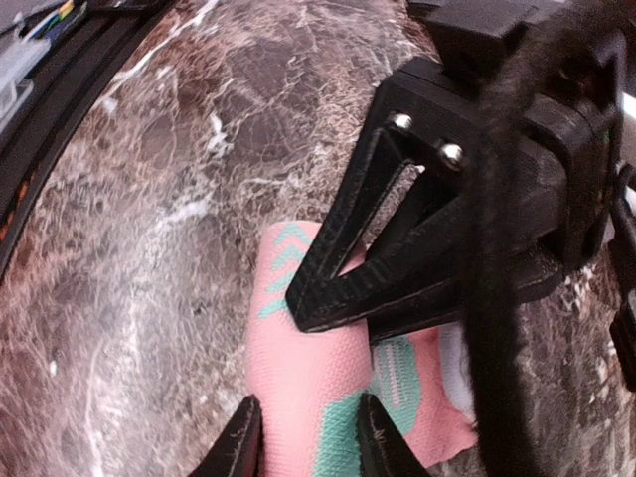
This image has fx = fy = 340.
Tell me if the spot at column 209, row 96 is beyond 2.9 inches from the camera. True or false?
true
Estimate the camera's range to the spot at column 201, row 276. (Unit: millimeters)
About 133 millimeters from the camera.
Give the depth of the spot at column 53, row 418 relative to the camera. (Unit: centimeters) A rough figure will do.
Its depth is about 9 centimeters.
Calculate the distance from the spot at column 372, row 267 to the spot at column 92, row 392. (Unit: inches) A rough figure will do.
4 inches or so.
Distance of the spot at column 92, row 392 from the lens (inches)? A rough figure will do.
Somewhere near 4 inches.
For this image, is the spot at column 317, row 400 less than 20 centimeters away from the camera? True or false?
true
